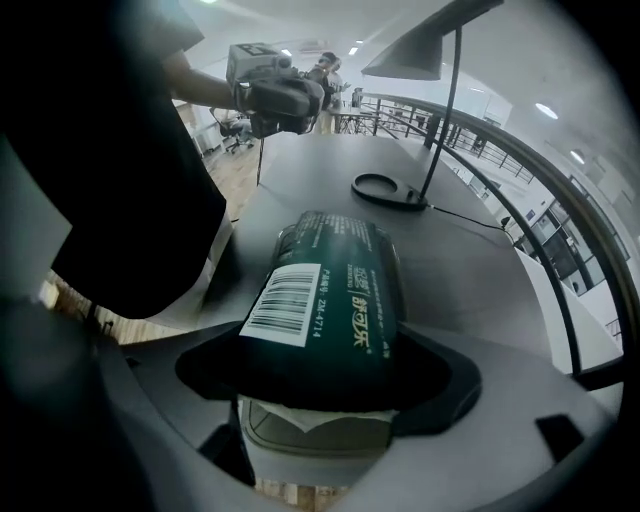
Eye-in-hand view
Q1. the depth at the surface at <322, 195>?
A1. around 39.0 cm

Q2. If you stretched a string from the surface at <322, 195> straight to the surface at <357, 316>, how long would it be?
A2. around 36.4 cm

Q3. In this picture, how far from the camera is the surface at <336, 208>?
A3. around 35.6 cm

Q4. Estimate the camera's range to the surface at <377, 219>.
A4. around 33.5 cm

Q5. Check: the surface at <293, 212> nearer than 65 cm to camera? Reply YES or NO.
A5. YES

